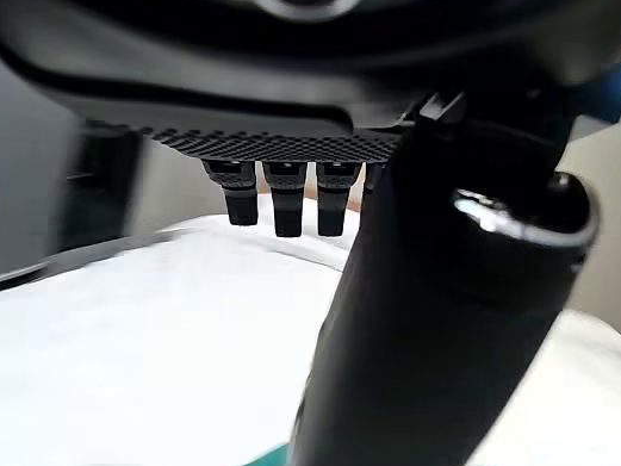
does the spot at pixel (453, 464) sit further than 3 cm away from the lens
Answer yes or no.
Yes
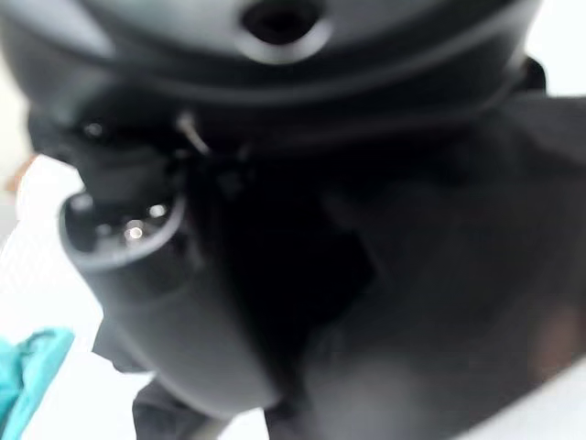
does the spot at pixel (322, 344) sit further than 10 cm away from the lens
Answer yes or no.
No
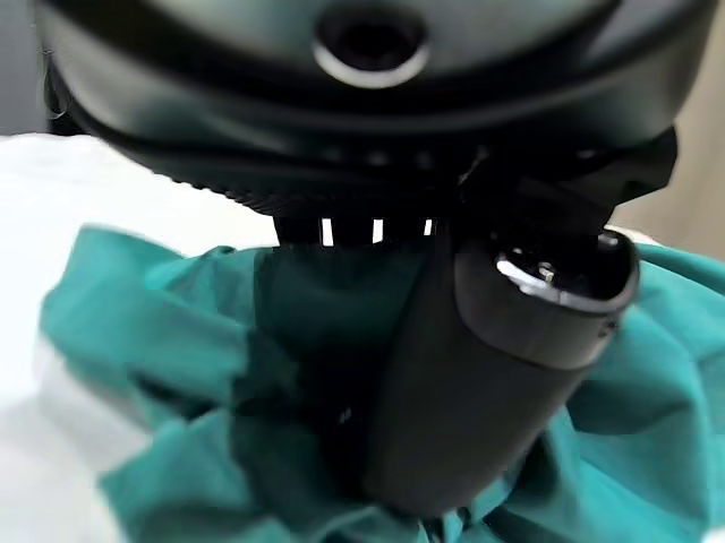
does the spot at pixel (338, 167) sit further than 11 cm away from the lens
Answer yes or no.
No
